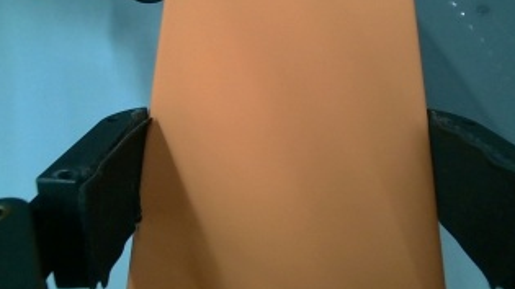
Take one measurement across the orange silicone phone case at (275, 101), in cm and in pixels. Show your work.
Physical span ≈ 6.4 cm
Edge pixels: (152, 101), (424, 101)
Span in pixels = 424 - 152 = 272 px
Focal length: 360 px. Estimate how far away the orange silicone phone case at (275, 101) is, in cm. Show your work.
Depth = focal length · physical span / span in pixels = 360 · 6.4 / 272 = 8.5 cm
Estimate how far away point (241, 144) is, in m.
0.08
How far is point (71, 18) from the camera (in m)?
0.24
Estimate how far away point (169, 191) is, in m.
0.08
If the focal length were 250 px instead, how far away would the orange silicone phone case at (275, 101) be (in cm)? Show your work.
Depth = focal length · physical span / span in pixels = 250 · 6.4 / 272 = 5.9 cm
